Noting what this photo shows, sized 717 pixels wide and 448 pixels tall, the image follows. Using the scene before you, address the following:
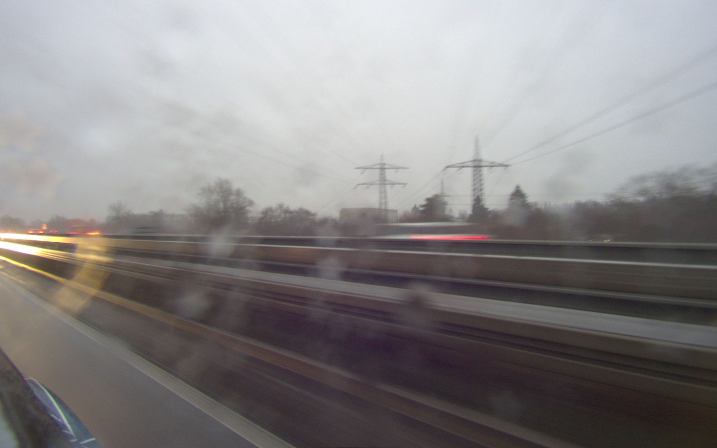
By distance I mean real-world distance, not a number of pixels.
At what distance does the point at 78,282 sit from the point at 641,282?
1150cm

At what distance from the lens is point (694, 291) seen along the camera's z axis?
2.13 meters

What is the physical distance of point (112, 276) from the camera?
372 inches

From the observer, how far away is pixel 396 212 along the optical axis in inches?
191

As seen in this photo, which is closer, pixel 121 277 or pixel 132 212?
pixel 121 277

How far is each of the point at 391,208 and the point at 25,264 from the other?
17068 mm

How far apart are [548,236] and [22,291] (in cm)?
1142

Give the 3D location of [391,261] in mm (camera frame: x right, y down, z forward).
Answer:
(361, 355, 3490)

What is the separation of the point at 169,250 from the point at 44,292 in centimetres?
485

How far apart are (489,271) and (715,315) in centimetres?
196

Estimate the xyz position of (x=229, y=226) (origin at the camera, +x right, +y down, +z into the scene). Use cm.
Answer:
(-1297, 36, 3914)

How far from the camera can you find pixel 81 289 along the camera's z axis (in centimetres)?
913

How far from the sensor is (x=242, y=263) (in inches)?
299

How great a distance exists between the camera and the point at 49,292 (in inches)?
339

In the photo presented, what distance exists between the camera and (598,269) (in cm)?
246

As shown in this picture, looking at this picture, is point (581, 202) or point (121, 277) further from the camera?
point (121, 277)

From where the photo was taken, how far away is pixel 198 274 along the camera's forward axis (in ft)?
35.5

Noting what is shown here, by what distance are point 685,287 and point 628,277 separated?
10.6 inches

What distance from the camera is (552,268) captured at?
2594 mm

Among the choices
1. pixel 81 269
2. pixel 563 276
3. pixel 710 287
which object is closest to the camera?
pixel 710 287

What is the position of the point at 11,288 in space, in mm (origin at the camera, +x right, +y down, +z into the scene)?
(-8974, 1673, 9788)

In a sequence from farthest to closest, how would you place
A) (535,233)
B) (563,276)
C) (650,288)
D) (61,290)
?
(61,290), (535,233), (563,276), (650,288)

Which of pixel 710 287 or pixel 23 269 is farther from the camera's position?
pixel 23 269
